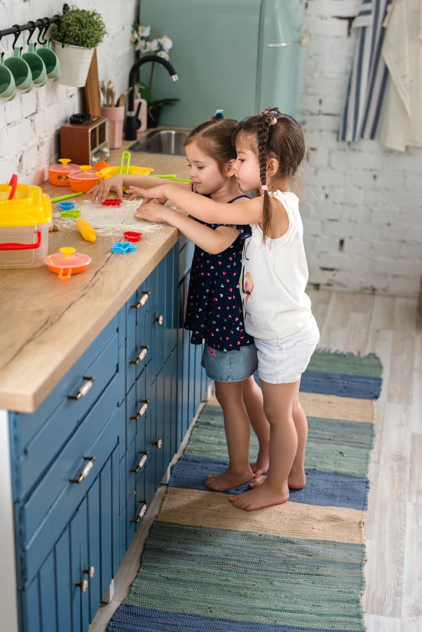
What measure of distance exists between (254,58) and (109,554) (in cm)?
238

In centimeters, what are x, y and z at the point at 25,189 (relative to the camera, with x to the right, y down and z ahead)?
(-46, -31, 187)

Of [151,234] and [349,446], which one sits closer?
[151,234]

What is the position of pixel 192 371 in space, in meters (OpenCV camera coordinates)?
(-0.07, 0.20, 2.67)

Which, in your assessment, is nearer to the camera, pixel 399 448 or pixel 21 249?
pixel 21 249

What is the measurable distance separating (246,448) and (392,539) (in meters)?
0.54

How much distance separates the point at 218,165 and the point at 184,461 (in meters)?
1.11

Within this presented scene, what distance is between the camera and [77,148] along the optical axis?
2668 mm

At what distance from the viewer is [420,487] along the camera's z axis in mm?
2643

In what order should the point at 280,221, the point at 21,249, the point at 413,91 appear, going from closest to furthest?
1. the point at 21,249
2. the point at 280,221
3. the point at 413,91

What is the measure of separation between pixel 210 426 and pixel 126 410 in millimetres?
1125

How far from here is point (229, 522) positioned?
7.91ft

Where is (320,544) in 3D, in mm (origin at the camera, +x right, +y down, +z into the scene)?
(340, 709, 2344)

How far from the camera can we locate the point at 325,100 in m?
4.13

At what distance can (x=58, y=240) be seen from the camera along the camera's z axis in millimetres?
1973

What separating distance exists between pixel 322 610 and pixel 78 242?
1.20 m

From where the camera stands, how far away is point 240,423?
8.04 feet

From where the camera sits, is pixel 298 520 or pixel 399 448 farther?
pixel 399 448

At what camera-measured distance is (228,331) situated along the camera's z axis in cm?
228

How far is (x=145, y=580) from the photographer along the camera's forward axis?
6.98 feet

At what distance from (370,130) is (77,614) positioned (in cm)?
313

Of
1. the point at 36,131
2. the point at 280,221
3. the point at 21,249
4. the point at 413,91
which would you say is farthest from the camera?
the point at 413,91

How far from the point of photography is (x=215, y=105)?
11.6ft
